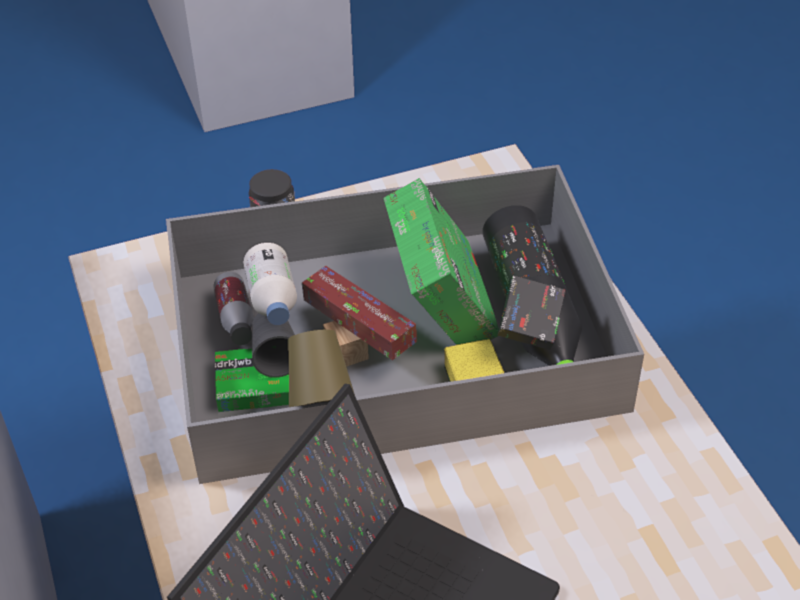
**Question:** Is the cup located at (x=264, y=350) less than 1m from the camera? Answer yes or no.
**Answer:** No.

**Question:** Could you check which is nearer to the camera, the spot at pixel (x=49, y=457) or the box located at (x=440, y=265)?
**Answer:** The box located at (x=440, y=265).

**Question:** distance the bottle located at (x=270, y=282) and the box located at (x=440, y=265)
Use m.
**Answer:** 0.23m.

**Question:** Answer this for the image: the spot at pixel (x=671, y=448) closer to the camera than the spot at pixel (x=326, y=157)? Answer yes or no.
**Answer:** Yes.

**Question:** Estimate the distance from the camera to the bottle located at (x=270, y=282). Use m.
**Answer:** 1.72m.

